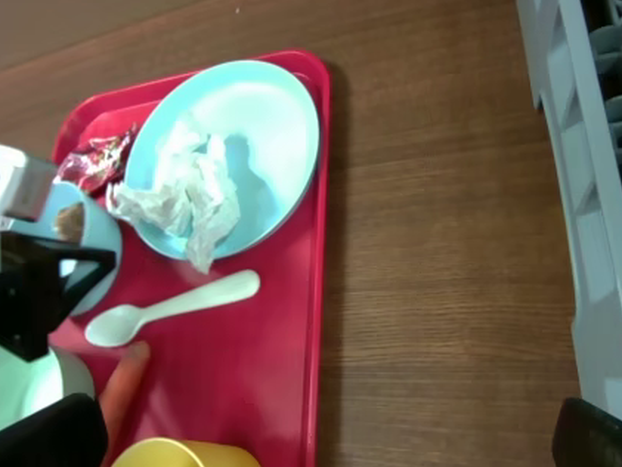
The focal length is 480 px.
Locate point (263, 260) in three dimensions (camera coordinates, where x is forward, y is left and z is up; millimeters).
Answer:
(376, 36, -22)

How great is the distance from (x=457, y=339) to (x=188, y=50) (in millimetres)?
385

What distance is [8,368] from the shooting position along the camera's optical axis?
15.32 inches

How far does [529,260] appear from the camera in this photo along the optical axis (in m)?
0.304

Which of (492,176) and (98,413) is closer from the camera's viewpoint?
(98,413)

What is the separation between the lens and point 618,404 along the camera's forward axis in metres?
0.205

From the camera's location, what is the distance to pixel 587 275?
0.791 feet

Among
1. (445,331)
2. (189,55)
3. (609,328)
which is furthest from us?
(189,55)

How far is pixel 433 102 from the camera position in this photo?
14.53 inches

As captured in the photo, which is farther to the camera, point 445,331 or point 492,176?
point 492,176

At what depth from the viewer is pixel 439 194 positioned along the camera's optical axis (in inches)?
13.49

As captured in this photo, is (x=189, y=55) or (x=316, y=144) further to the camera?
(x=189, y=55)

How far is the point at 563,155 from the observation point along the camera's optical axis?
27.1 centimetres

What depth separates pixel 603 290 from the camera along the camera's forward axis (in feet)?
0.711

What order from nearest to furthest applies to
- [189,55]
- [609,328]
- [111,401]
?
[609,328] → [111,401] → [189,55]

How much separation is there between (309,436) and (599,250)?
20.4 centimetres

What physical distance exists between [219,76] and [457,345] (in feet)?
1.005

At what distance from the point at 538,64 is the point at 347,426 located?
269 millimetres

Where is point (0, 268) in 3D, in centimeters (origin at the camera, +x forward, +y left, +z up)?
(30.0, 19.2, -2.2)

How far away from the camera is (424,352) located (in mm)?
309

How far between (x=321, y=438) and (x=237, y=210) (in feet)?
0.585

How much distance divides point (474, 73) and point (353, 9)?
134 millimetres

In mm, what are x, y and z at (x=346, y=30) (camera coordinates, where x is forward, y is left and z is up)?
(426, -32, 180)
